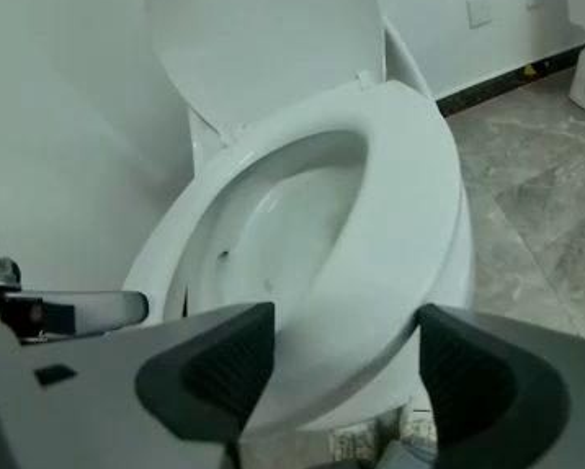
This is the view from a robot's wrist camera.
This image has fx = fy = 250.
| depth to the spot at (x=531, y=2) | 32.8 cm |
| closest to lens, the spot at (x=458, y=138) or the spot at (x=177, y=62) | the spot at (x=177, y=62) |
| which farther the spot at (x=499, y=178) vs the spot at (x=541, y=231) | the spot at (x=499, y=178) |
| direct distance the spot at (x=219, y=85)–the spot at (x=564, y=265) | 81.9 cm |
| camera range to the spot at (x=219, y=85) | 37.6 cm |
| depth to the spot at (x=564, y=265) | 36.3 cm |
